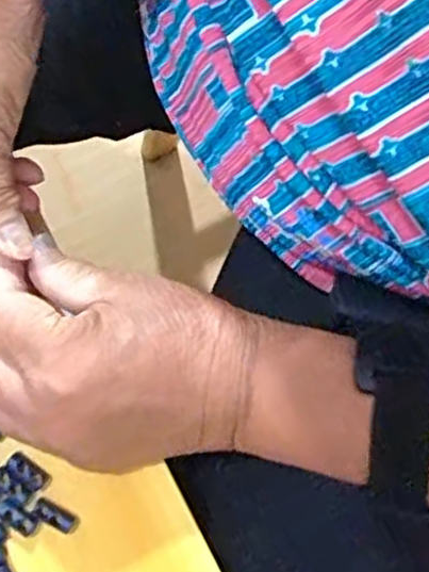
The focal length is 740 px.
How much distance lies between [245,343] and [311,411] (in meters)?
0.04

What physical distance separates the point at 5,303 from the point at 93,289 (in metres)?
0.04

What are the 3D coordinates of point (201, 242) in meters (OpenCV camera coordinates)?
(-0.015, -0.051, 0.846)

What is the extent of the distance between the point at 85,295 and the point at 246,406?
7.9 cm

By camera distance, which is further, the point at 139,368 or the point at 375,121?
the point at 139,368

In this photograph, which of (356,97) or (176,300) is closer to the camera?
(356,97)

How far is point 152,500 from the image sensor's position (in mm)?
329

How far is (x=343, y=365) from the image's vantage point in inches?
11.19

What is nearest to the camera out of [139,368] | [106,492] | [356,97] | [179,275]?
[356,97]

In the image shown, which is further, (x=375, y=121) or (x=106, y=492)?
(x=106, y=492)

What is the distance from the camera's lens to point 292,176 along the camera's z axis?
0.28 meters

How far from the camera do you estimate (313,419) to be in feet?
0.93

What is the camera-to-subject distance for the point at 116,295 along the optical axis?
0.976ft

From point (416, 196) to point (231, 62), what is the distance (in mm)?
91

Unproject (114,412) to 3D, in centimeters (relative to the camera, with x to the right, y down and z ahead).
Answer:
(-3.8, 4.7, 28.1)

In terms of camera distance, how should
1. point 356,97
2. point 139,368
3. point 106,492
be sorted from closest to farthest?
point 356,97, point 139,368, point 106,492

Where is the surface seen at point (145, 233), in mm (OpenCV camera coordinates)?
(-81, -62, 860)

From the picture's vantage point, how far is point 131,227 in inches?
33.91

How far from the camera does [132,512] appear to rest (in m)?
0.33

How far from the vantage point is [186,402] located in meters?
0.29

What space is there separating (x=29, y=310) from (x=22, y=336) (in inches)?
0.42

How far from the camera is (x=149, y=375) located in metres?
0.28

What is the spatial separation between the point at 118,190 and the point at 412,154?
0.66 m
